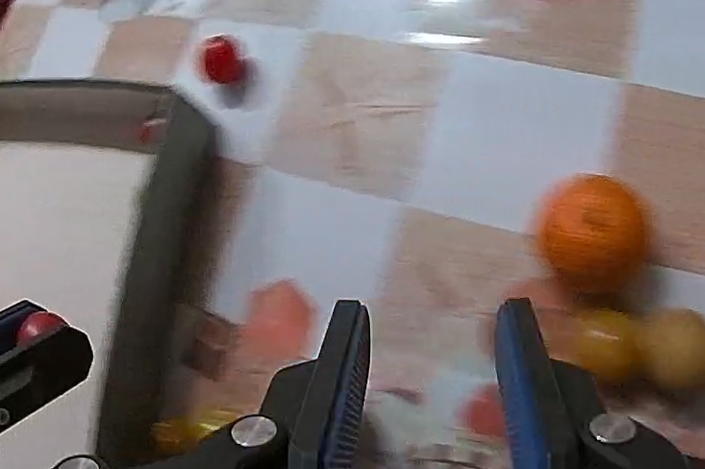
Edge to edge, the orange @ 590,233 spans 33mm.
